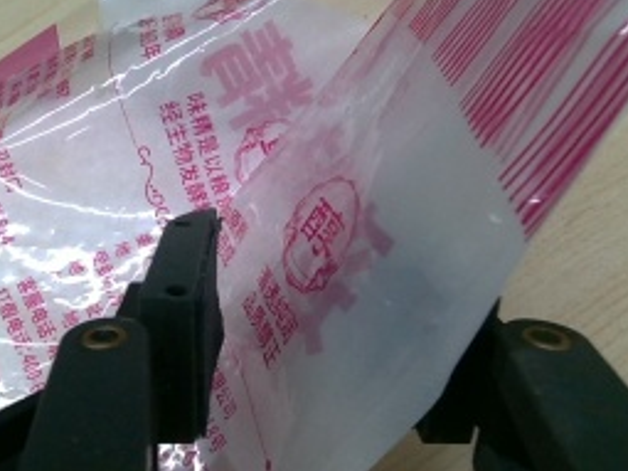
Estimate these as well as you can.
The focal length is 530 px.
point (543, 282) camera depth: 12.3 cm
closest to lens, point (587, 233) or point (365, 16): point (587, 233)
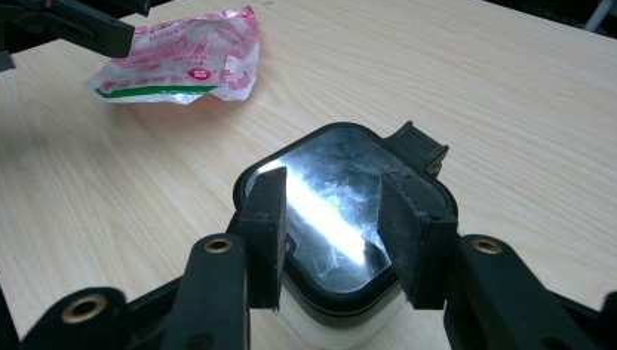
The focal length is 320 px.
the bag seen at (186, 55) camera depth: 31.2 cm
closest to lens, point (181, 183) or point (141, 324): point (141, 324)
